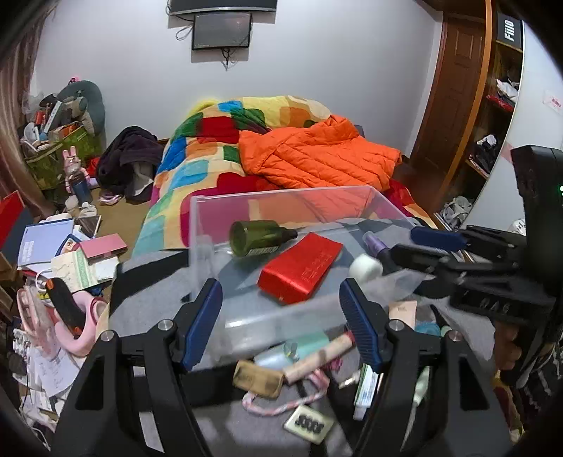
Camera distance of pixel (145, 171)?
72.4 centimeters.
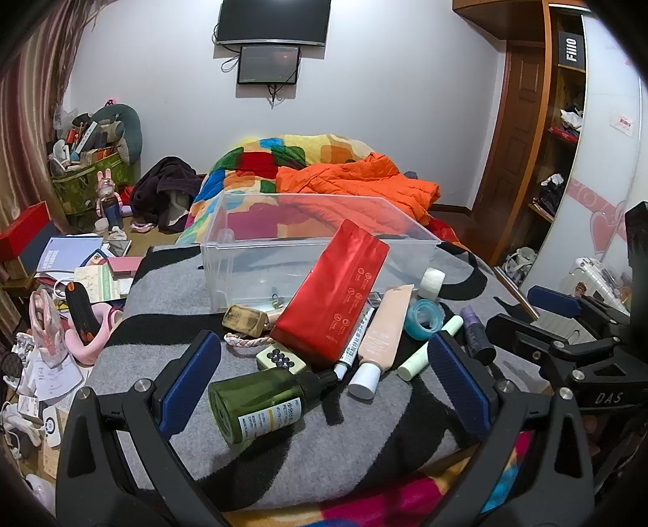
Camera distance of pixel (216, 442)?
12.4 centimeters.
